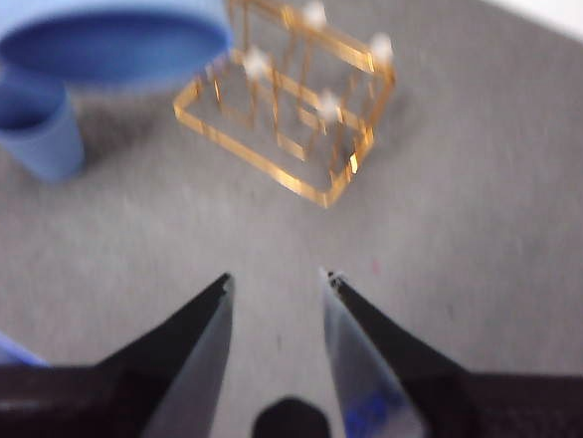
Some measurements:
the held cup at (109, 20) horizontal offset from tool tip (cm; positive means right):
-10
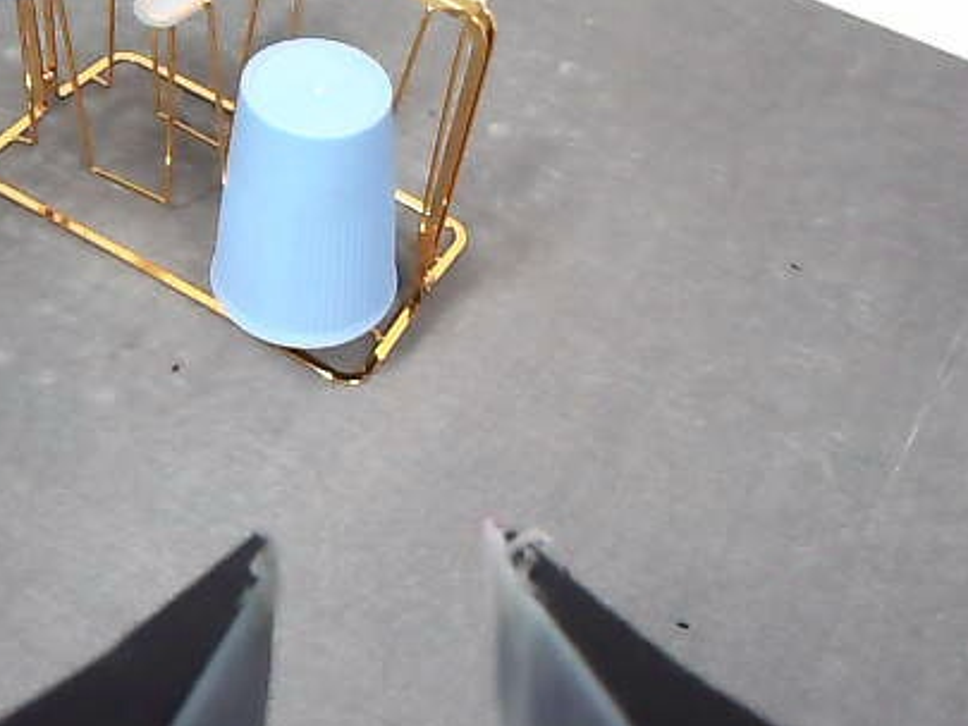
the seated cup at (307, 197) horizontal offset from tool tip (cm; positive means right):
-3
